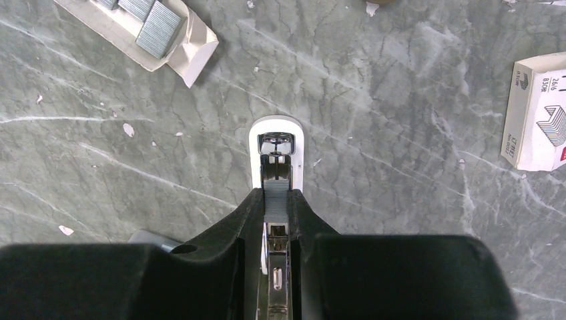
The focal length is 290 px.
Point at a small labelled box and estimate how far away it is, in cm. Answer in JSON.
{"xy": [533, 146], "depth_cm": 14.3}
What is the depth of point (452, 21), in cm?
13.1
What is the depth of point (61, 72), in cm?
14.6
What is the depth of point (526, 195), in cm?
18.4
